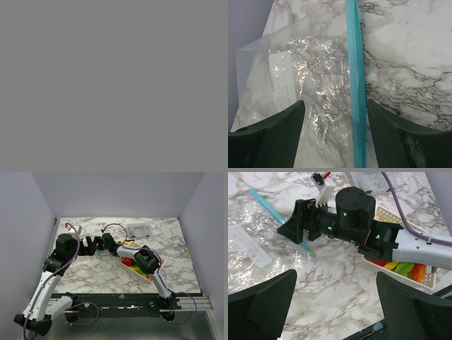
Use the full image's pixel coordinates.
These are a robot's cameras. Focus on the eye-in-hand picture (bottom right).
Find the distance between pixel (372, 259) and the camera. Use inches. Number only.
11.9
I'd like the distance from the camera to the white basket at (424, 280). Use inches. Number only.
19.9
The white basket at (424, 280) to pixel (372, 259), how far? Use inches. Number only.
12.8
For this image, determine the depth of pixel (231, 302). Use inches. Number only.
2.4
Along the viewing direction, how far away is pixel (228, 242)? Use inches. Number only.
14.3
